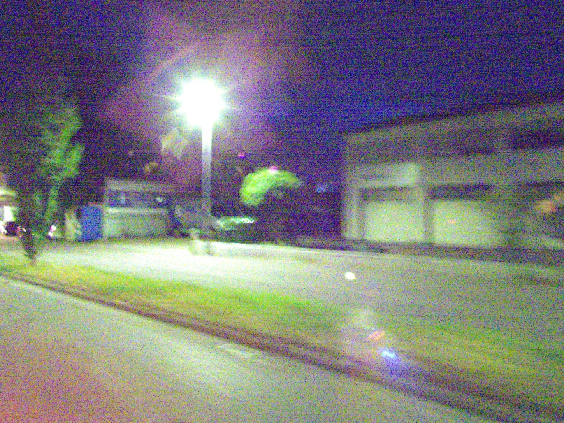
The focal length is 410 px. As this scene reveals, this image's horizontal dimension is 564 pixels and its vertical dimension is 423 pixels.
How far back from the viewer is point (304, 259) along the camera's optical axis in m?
13.3

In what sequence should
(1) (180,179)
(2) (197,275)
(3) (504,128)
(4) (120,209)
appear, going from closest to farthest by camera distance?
(2) (197,275), (3) (504,128), (4) (120,209), (1) (180,179)

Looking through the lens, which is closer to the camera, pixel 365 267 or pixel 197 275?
pixel 197 275

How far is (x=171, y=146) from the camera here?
132 ft

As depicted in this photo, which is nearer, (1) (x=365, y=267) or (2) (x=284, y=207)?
(1) (x=365, y=267)

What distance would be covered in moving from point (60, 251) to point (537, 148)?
23195 millimetres

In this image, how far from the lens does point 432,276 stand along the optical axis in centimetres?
982

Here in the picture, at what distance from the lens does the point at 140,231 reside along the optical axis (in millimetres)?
28104

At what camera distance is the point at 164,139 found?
1703 inches

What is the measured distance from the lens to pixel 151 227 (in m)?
28.8

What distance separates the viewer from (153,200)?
28502 millimetres

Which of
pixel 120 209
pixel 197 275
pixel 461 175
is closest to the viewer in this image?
pixel 197 275

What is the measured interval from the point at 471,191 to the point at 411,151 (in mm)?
3576

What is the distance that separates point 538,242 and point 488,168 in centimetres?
372

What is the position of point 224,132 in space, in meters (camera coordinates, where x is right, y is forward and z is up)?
(-5.61, 39.98, 7.49)

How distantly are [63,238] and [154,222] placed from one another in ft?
18.9

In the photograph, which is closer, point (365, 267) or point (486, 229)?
point (365, 267)

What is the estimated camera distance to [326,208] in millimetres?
34333

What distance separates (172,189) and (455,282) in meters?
24.1

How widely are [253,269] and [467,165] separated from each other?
12486 millimetres

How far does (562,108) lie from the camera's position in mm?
16684

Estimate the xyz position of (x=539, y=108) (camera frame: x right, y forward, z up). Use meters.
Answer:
(10.66, 16.98, 4.17)

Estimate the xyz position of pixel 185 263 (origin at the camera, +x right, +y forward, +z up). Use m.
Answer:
(-3.34, 14.24, -1.74)
